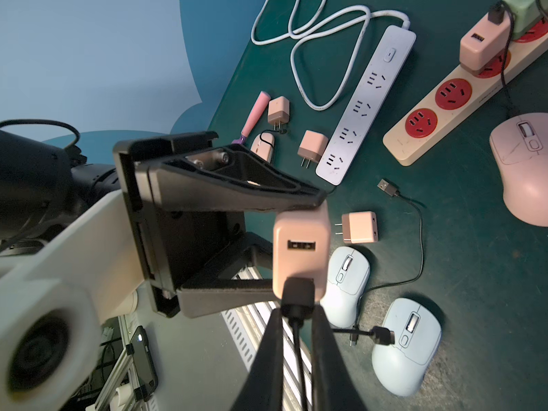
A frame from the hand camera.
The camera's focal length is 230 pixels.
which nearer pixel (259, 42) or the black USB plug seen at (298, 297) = The black USB plug seen at (298, 297).
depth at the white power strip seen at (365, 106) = 33 centimetres.
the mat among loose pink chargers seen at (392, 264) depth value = 31 centimetres.
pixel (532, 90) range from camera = 23 centimetres.
